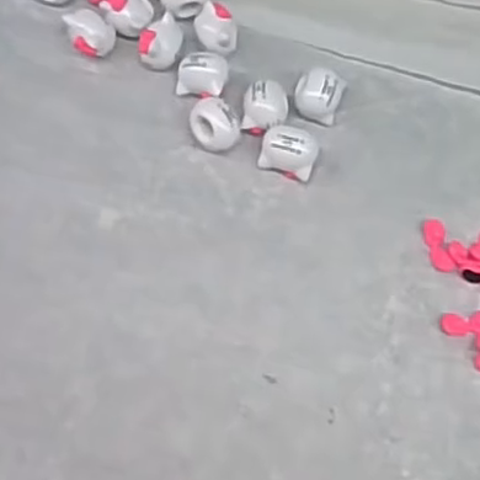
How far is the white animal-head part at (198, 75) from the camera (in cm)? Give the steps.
Edges: (176, 75), (229, 75)
Physical size ≈ 2.6 cm
Size in pixels = 229 − 176 = 53 px
Focal length ≈ 820 px
Depth = focal length × physical size ÷ size in pixels = 820 × 2.6 ÷ 53 = 40.2 cm
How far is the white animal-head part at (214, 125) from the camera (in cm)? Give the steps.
Edges: (214, 96), (214, 153)
Physical size ≈ 2.7 cm
Size in pixels = 153 − 96 = 57 px
Depth = focal length × physical size ÷ size in pixels = 820 × 2.7 ÷ 57 = 38.8 cm
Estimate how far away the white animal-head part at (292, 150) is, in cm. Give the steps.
Edges: (260, 140), (318, 159)
Physical size ≈ 2.9 cm
Size in pixels = √((318 − 260)² + (159 − 140)²) = 61 px
Depth = focal length × physical size ÷ size in pixels = 820 × 2.9 ÷ 61 = 39.0 cm
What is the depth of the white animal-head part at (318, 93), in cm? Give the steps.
Edges: (326, 69), (309, 121)
Physical size ≈ 2.7 cm
Size in pixels = √((326 − 309)² + (121 − 69)²) = 55 px
Depth = focal length × physical size ÷ size in pixels = 820 × 2.7 ÷ 55 = 40.3 cm
